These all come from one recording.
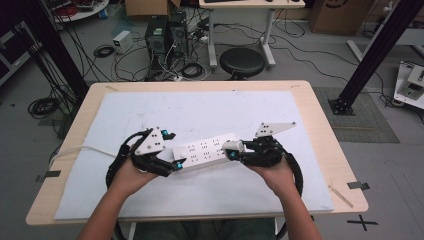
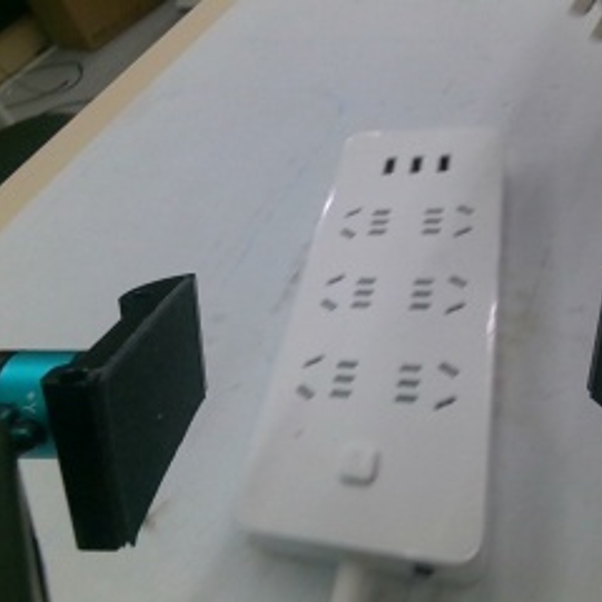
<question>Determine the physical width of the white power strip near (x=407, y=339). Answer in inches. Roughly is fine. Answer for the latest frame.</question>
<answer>3in</answer>
